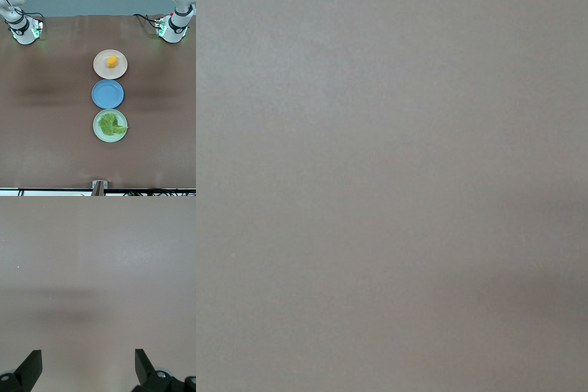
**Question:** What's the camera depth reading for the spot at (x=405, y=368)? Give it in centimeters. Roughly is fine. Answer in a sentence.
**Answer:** The distance from the camera to the spot at (x=405, y=368) is 64 cm.

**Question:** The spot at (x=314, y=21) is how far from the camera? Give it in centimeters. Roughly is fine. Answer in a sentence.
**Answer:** The distance from the camera to the spot at (x=314, y=21) is 60 cm.

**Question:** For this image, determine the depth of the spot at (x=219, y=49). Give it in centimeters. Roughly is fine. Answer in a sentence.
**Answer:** The spot at (x=219, y=49) is at a depth of 62 cm.

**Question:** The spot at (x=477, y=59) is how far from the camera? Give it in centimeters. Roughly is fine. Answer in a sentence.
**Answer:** The spot at (x=477, y=59) appears at a camera distance of 59 cm.

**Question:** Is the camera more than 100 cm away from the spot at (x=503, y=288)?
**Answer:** No.

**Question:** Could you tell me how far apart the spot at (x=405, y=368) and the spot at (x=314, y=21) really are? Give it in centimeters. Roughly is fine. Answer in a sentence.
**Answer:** The 3D distance between the spot at (x=405, y=368) and the spot at (x=314, y=21) comes to 39 cm.

